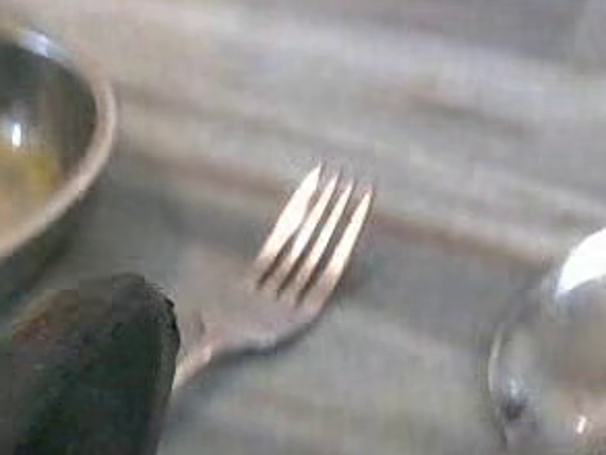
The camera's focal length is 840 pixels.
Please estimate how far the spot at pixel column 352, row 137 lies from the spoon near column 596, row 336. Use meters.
0.111 meters.
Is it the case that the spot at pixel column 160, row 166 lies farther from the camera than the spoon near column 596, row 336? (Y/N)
Y.
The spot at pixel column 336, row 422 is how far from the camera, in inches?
6.4 inches.
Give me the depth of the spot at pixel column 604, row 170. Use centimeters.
23.5 centimeters.
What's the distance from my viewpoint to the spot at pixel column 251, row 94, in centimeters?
28.1 centimeters.
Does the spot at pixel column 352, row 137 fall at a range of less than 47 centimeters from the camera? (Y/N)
Y.
